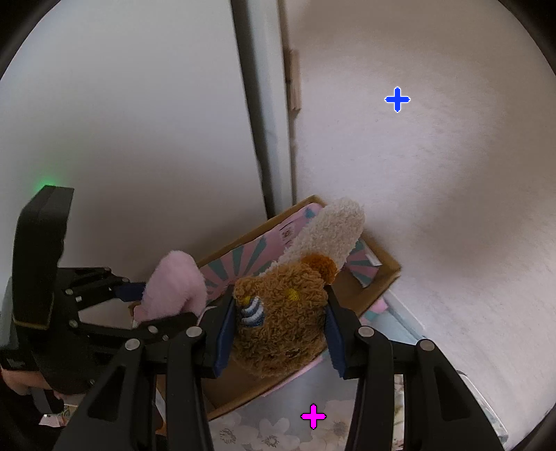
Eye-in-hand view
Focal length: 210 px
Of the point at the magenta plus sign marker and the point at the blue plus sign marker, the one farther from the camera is the point at the magenta plus sign marker.
